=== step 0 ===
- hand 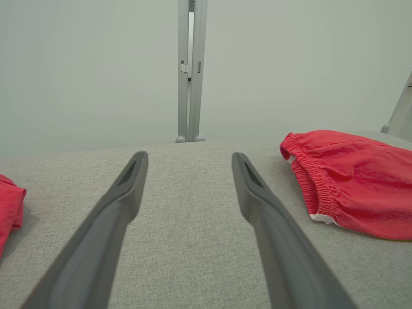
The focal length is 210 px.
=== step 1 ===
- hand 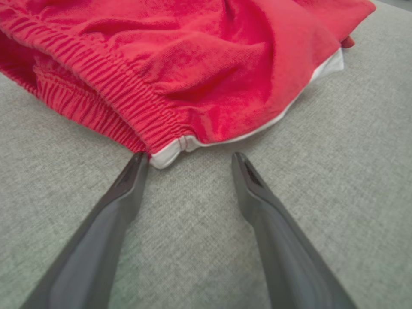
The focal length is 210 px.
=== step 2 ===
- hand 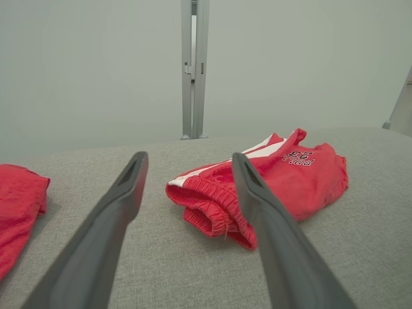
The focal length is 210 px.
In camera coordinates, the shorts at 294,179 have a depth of 28.5 centimeters.
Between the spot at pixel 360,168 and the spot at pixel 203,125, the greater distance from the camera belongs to the spot at pixel 203,125.
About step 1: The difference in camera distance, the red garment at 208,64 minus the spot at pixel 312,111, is -4.9 centimeters.
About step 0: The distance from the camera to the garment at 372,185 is 29.4 centimeters.
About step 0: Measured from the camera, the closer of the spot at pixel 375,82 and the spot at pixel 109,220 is the spot at pixel 109,220.
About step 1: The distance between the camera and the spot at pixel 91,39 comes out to 8.7 centimeters.
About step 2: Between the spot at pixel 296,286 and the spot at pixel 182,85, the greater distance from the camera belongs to the spot at pixel 182,85.
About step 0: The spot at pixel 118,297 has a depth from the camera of 17.9 centimeters.
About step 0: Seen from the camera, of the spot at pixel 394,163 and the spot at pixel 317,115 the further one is the spot at pixel 317,115.
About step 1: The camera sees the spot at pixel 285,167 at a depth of 11.4 centimeters.
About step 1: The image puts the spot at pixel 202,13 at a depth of 12.6 centimeters.
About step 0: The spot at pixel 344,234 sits 26.7 centimeters from the camera.
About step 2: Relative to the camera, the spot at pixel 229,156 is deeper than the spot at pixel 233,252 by 17.5 centimeters.
